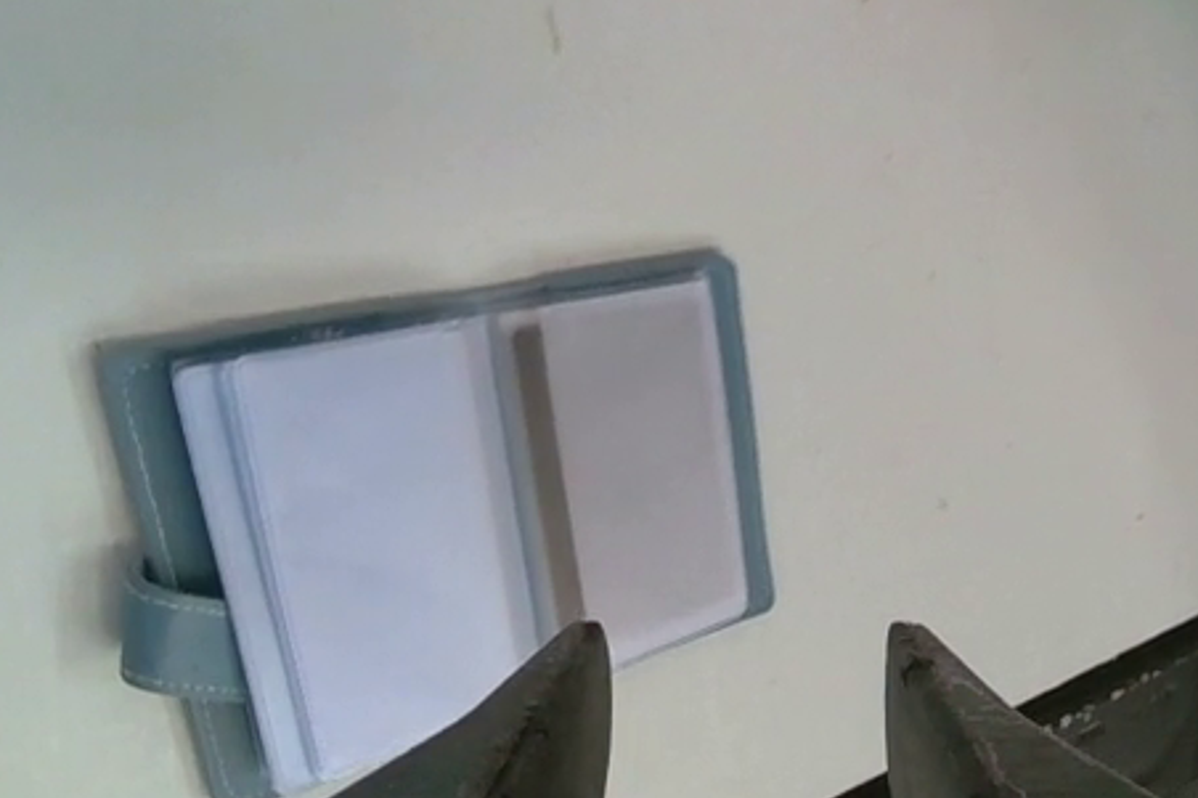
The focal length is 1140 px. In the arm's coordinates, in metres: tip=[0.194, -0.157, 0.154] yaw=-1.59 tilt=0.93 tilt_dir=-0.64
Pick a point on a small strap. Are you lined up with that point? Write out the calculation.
Small strap: pixel (176, 627)
Where the gripper would land if lowered vertically: (373, 511)
Error right in the picture ≈ -0.043 m
Error up in the picture ≈ -0.019 m
Picture right, in the arm's axes = (cos(yaw), sin(yaw)) = (cos(-1.59), sin(-1.59)) = (-0.019, -1.000)
Picture up, in the arm's axes = (-sin(yaw), cos(yaw)) = (1.000, -0.019)
Move = error right × picture right + error up × picture up = -0.043 × (-0.019, -1.000) + (-0.019) × (1.000, -0.019) = (-0.018, 0.043) m
Goal = tip + move = (0.194, -0.157) + (-0.018, 0.043) = (0.176, -0.114) m
Distance to move = √((-0.018)² + 0.043²) = 0.047 m
Lined up (within 0.02 m)? 0.047 ≥ 0.02, so no
